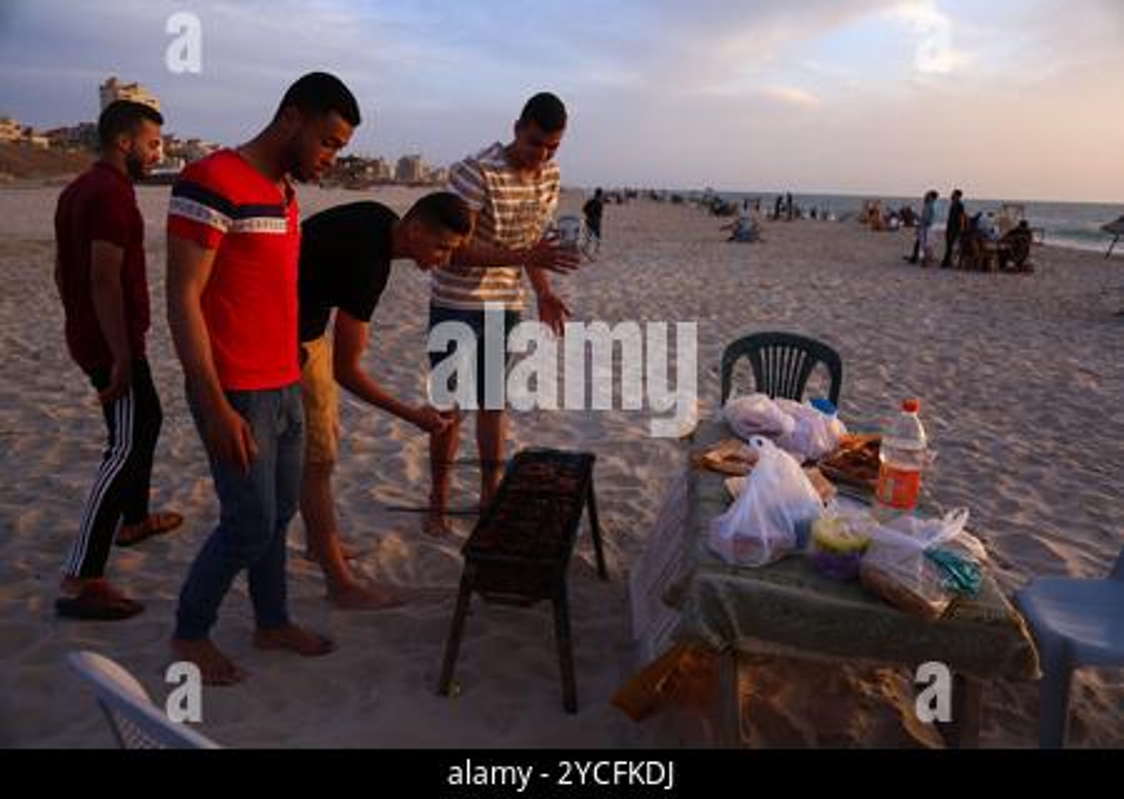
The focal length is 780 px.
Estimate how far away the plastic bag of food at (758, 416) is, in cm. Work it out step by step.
Edges: (721, 414), (793, 417)
Real size ≈ 30.5 cm
Size in pixels = √((793 - 721)² + (417 - 414)²) = 72 px
Depth = focal length × real size / size in pixels = 780 × 30.5 / 72 = 330.4 cm
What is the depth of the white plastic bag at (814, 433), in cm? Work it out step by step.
Edges: (779, 438), (842, 437)
Real size ≈ 26.0 cm
Size in pixels = √((842 - 779)² + (438 - 437)²) = 63 px
Depth = focal length × real size / size in pixels = 780 × 26.0 / 63 = 321.9 cm
